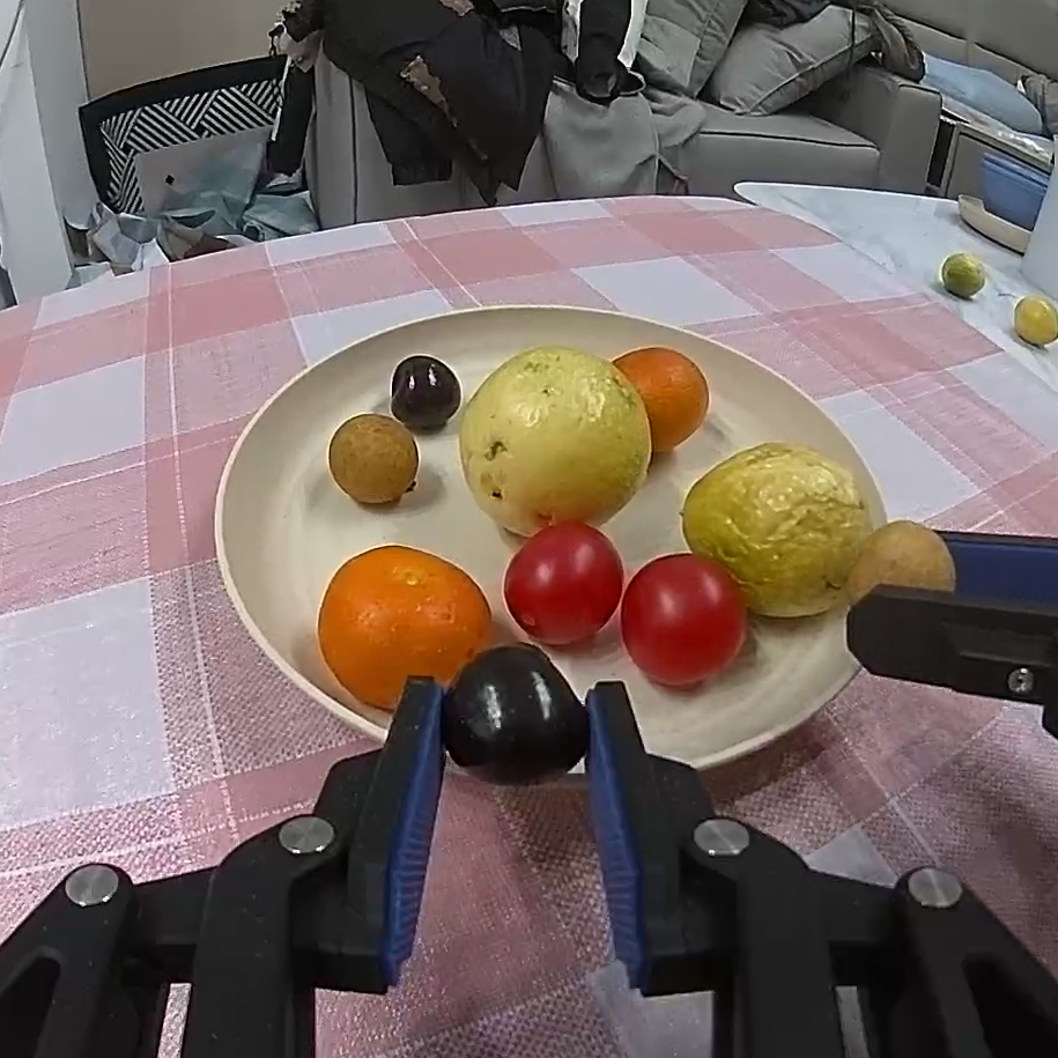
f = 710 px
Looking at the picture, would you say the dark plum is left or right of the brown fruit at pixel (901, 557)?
left
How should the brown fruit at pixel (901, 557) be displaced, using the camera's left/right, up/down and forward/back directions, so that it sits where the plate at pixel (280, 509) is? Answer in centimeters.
left by 15, up by 1, forward by 8
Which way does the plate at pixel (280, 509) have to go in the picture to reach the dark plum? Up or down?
down
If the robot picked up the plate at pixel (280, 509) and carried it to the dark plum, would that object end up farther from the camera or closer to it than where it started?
closer
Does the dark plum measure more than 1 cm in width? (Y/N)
Y
